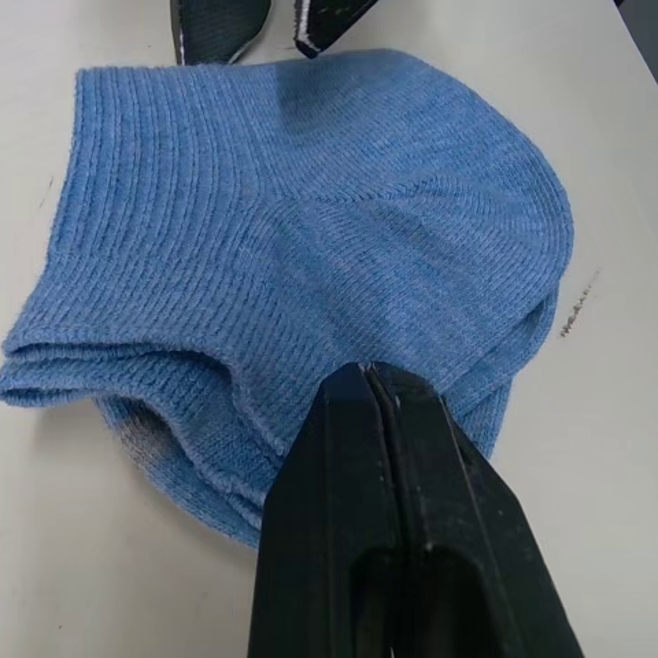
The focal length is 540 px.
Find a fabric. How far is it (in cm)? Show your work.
Location: (294, 262)
Edge pixels: (53, 223), (532, 357)
Apparent span = √((532 − 53)² + (357 − 223)²) = 497 px
Actual span ≈ 9.3 cm
Distance = focal length × actual span ÷ apparent span = 540 × 9.3 ÷ 497 = 10.1 cm
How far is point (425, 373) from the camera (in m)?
0.096
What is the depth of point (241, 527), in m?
0.084
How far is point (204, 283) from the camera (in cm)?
9.6
